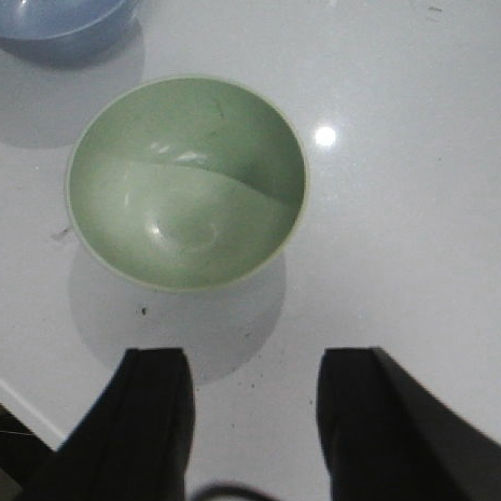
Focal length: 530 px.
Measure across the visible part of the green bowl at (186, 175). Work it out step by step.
Physical size ≈ 12.8 cm
Edges: (66, 192), (305, 174)
Size in pixels = √((305 - 66)² + (192 - 174)²) = 240 px
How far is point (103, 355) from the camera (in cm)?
31.8
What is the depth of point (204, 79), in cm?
30.4
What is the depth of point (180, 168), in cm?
34.4
